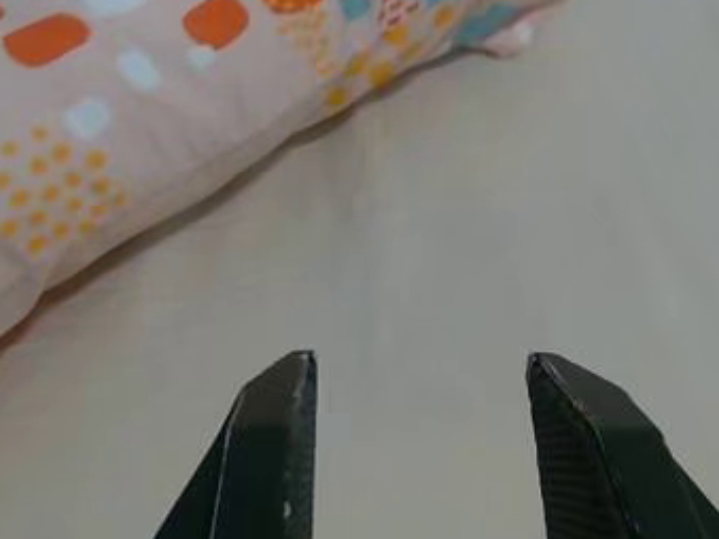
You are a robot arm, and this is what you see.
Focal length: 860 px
Find a pillow. Give the pixel, then the depth in cm. x=54, y=64, 37 cm
